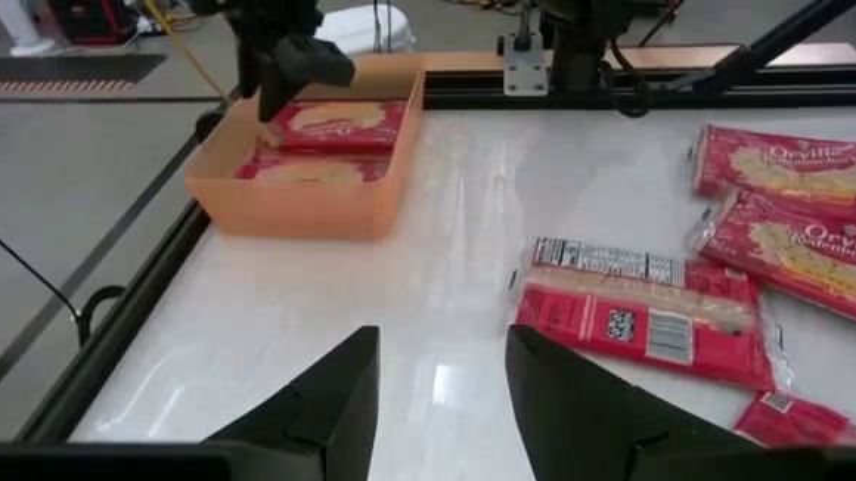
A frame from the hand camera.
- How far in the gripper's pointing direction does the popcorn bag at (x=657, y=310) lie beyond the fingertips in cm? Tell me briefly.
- That'd be 20.4 cm.
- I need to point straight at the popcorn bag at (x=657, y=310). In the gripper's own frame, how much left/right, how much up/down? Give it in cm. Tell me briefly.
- Go 16.7 cm right and 8.3 cm down.
